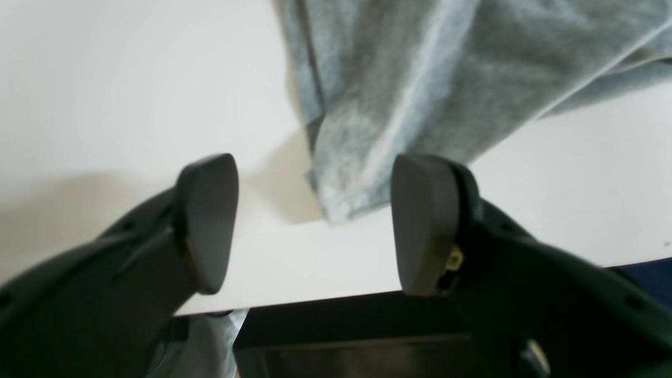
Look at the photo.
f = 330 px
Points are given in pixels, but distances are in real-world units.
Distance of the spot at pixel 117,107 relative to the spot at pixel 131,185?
4.6cm

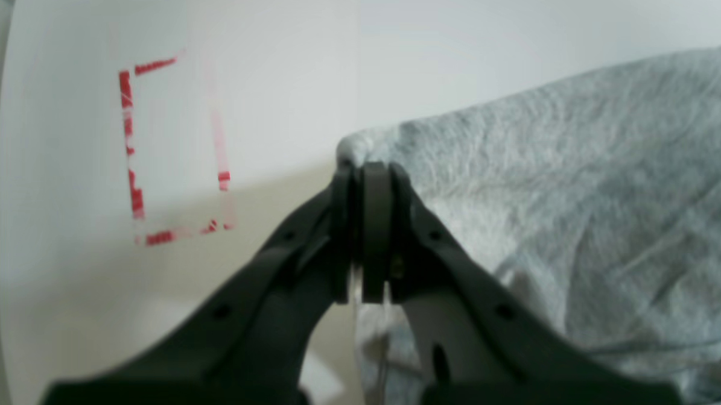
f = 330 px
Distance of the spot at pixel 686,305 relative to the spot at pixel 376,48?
24.4cm

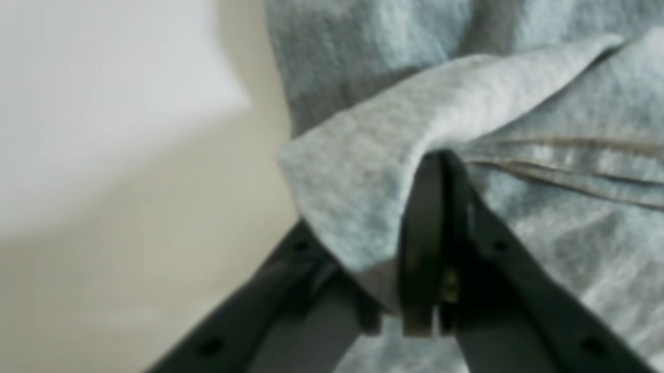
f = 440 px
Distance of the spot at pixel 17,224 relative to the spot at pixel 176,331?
6.4cm

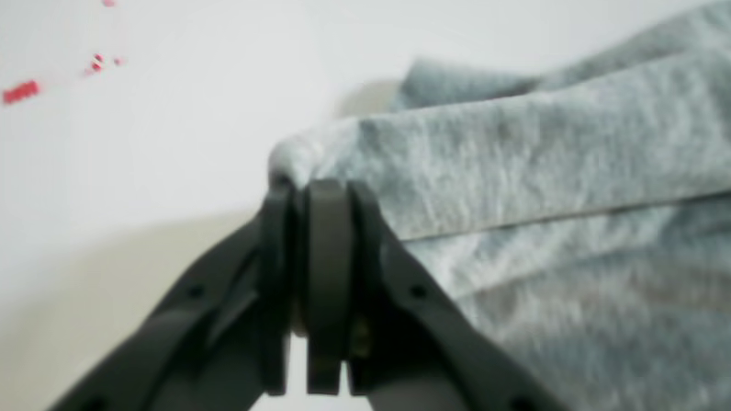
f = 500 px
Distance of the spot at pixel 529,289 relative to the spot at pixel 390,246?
9.0cm

